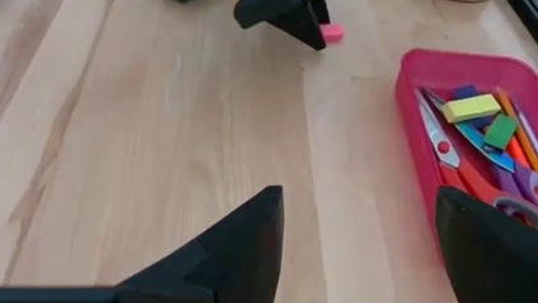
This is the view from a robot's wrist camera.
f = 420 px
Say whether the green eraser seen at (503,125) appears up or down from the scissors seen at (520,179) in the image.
up
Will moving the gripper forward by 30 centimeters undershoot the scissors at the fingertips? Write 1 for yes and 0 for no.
0
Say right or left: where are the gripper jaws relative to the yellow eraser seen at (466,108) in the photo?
left
